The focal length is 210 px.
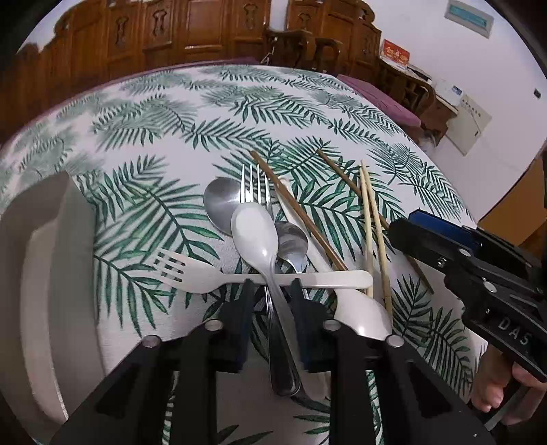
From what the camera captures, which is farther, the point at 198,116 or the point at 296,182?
the point at 198,116

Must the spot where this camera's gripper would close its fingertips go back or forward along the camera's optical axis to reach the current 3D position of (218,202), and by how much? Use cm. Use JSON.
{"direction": "forward", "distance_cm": 2.6}

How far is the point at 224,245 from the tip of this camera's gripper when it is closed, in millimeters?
51

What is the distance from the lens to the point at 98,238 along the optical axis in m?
0.136

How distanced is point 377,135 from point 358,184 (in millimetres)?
178

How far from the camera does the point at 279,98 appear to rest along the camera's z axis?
1.059 feet

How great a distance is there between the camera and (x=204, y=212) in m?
0.169

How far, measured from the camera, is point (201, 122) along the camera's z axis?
0.242m

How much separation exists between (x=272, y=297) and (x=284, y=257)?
3.4cm

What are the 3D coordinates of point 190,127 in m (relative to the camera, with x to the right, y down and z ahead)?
(-0.106, -0.136, 0.233)

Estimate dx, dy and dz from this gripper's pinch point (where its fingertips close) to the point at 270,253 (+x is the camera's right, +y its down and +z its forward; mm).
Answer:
(-1, -21, 10)

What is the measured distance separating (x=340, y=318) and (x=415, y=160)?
0.344 m

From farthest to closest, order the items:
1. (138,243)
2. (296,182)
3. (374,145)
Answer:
(374,145) > (296,182) > (138,243)

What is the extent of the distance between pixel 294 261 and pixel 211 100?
296 mm

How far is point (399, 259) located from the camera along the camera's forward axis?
178 millimetres

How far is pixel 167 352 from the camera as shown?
0.063 meters

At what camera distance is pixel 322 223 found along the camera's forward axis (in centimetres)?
18.3

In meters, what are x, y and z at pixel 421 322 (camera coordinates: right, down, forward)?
(0.136, 0.082, 0.145)

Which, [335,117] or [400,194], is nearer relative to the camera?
[400,194]

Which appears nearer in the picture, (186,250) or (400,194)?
(186,250)

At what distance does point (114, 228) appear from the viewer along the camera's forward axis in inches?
5.68

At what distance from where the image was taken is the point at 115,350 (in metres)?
0.097

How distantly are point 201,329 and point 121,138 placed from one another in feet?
0.909

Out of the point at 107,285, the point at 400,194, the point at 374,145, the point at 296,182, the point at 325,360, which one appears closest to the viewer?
the point at 325,360

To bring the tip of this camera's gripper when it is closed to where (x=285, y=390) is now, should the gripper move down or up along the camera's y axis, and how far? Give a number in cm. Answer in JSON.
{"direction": "down", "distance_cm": 6.5}

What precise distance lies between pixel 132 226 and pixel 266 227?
113mm

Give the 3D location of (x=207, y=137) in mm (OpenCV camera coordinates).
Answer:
(-78, -114, 225)
